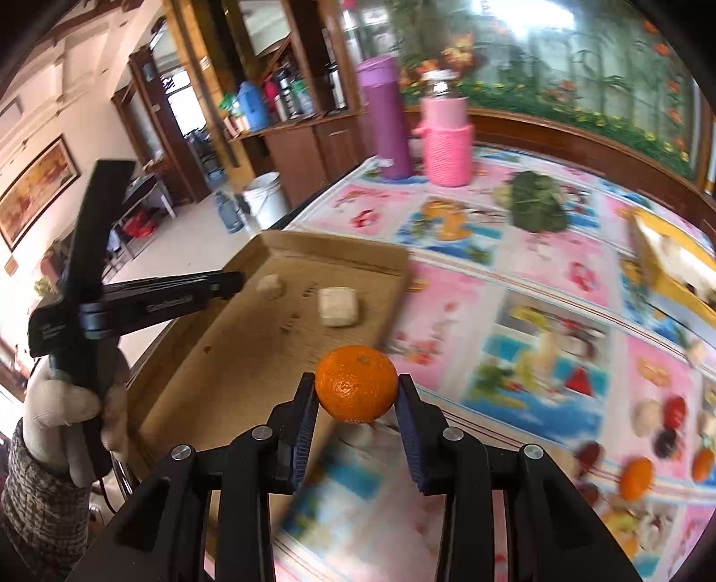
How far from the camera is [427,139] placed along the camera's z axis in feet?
1.128

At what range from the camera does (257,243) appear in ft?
1.095

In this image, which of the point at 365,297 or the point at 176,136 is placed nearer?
the point at 365,297

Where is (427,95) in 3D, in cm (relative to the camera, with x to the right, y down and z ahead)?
(10.5, -30.5, 29.4)

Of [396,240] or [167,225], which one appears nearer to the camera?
[396,240]

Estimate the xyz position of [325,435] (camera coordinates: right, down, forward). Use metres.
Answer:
(-0.019, 0.084, 0.167)

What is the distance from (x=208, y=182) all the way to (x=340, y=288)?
13.611 feet

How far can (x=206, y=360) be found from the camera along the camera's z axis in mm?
256

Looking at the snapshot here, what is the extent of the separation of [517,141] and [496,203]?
2.933 feet

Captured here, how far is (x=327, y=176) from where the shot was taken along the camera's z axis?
1438mm

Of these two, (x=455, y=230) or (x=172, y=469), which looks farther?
(x=455, y=230)

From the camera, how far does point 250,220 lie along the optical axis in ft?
7.072

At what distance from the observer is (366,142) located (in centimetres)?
129.3

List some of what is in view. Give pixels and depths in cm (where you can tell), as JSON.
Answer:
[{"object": "purple flask", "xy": [388, 119], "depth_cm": 35.6}, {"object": "orange", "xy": [356, 383], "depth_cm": 10.5}, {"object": "colourful tablecloth", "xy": [537, 278], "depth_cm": 23.8}, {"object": "pink knit-covered jar", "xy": [447, 139], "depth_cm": 32.2}, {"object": "yellow box", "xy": [671, 264]}]

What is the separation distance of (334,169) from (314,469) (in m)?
1.534

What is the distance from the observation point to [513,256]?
264mm

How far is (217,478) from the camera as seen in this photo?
63 millimetres

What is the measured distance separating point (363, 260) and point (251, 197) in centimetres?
178.1
